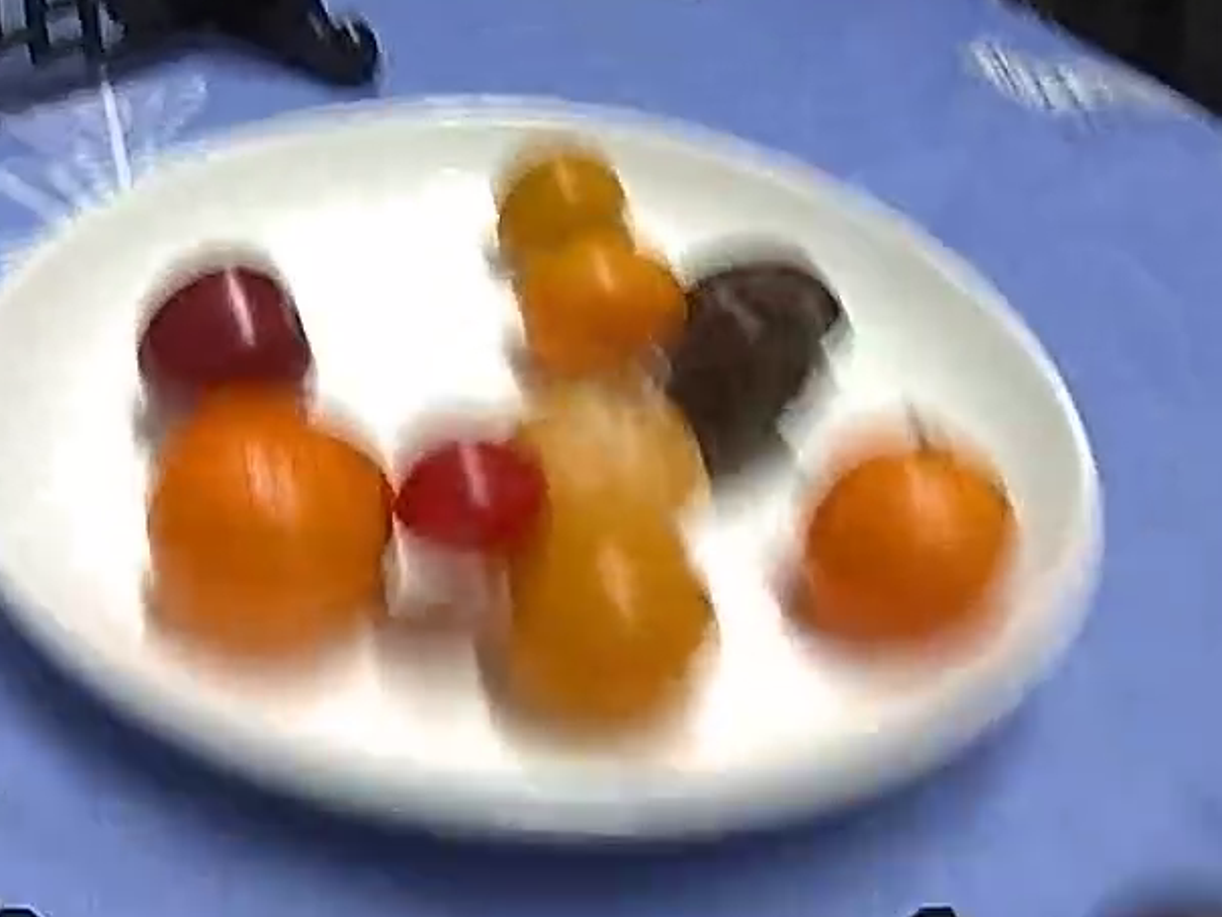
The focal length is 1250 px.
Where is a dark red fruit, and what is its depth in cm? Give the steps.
Pixel: (225, 330)
Endpoints: (140, 341), (301, 321)
Size in pixels = sqrt((301 - 140)^2 + (341 - 321)^2) = 162 px
Actual size ≈ 3.6 cm
Distance = focal length * actual size / size in pixels = 1250 * 3.6 / 162 = 27.8 cm
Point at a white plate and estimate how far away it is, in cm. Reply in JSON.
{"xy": [371, 203], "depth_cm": 34.8}
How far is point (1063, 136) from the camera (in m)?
0.478
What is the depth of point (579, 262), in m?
0.295
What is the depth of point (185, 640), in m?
0.233
